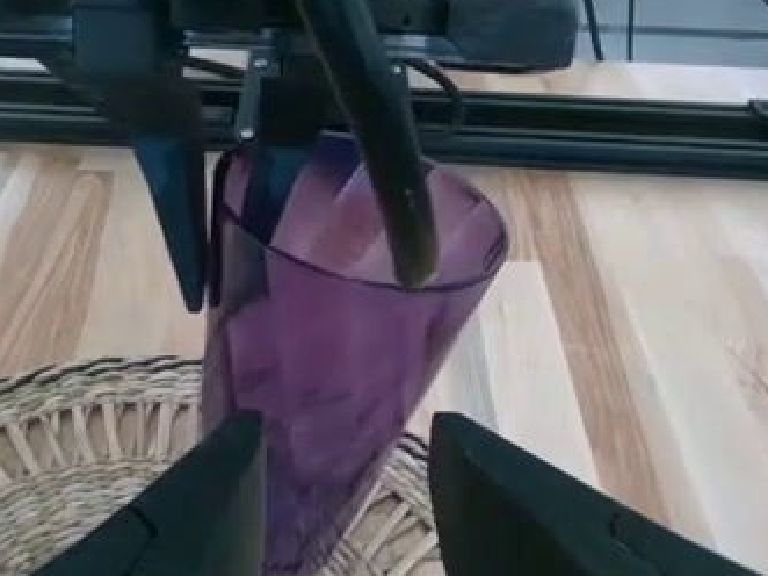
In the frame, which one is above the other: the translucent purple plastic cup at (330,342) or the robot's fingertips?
the translucent purple plastic cup at (330,342)
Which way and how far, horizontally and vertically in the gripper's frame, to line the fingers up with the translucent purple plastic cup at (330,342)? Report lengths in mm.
right: 3 millimetres; down: 21 millimetres
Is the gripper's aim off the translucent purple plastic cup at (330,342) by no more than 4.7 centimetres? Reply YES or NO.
YES
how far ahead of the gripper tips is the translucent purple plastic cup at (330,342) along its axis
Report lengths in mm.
85 millimetres
